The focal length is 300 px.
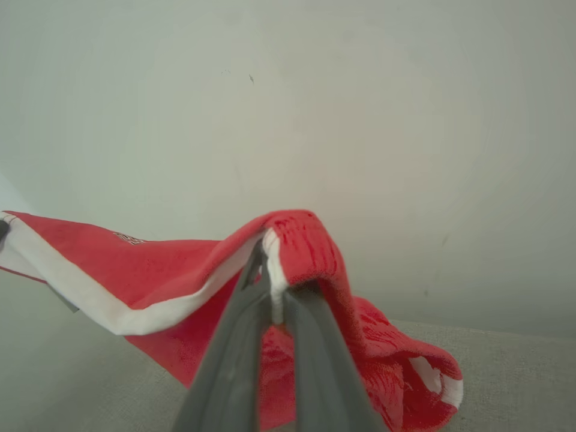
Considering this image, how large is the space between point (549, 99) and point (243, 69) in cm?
28.3

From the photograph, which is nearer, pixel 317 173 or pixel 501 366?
pixel 501 366

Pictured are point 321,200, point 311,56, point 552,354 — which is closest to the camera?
point 552,354

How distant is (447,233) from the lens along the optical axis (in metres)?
0.339

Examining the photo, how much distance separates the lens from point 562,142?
24.5 cm

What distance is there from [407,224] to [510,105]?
0.518ft

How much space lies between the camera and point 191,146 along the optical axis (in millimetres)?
412

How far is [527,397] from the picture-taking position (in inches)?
6.98

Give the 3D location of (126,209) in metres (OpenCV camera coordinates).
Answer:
(-0.309, -0.013, 0.561)

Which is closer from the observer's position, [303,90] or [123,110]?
[303,90]

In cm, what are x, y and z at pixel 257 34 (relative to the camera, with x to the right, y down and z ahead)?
(-3.0, -18.2, 29.3)

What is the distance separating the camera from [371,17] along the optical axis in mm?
249

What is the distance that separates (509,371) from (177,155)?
437mm

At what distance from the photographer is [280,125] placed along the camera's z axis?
1.119ft

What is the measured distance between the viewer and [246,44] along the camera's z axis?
0.303 m

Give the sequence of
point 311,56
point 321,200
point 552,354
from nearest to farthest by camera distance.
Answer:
point 552,354, point 311,56, point 321,200

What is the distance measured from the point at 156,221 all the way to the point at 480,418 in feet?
1.744

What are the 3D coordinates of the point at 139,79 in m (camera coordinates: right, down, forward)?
(-0.195, -0.179, 0.382)

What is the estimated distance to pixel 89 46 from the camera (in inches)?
15.16

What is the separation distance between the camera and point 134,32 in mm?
346

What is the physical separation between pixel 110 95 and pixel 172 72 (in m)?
0.130

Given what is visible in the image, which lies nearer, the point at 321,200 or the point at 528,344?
the point at 528,344

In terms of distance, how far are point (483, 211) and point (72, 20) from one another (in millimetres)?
553
